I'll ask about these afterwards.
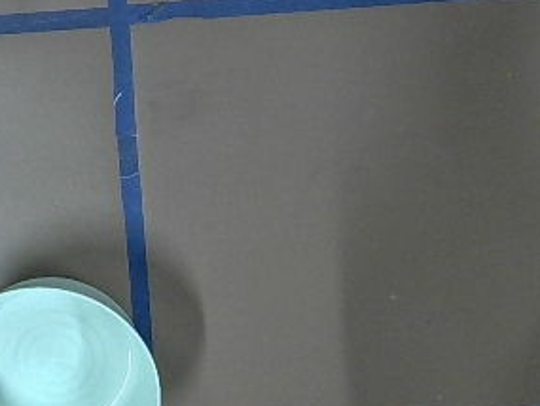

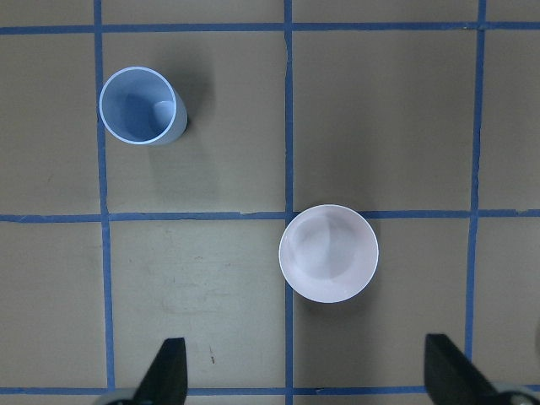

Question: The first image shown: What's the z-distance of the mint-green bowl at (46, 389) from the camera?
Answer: 0.484 m

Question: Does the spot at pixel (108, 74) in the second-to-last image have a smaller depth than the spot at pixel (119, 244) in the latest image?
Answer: yes

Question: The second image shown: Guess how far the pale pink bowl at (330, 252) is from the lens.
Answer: 0.508 m

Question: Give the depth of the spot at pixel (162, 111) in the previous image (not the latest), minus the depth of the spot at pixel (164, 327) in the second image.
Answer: -0.071 m

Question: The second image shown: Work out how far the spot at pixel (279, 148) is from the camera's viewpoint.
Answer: 0.500 m

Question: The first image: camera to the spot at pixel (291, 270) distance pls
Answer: 0.481 m

